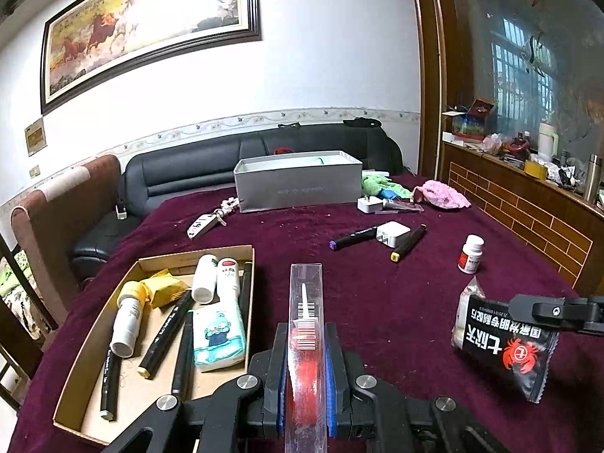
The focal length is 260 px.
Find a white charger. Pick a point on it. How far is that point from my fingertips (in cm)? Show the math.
Where the fingertips would meet: pixel (303, 333), depth ≈ 13.1 cm
White charger: pixel (393, 233), depth ≈ 42.7 cm
Ahead = object depth - fingertip depth = 42.7 - 13.1 = 29.6 cm
Right of the fingertips ≈ 15.4 cm
Down from the fingertips ≈ -8.9 cm
Straight-line distance = √(ahead² + right² + down²) = √(29.6² + 15.4² + (-8.9)²) = 34.5 cm
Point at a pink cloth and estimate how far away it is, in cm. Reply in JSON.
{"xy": [443, 193], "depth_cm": 56.0}
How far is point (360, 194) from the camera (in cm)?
59.0
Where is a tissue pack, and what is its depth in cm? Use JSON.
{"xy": [219, 333], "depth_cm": 24.9}
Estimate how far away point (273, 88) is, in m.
1.432
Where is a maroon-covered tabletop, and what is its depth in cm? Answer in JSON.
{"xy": [388, 301], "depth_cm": 32.2}
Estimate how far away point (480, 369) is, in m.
0.217
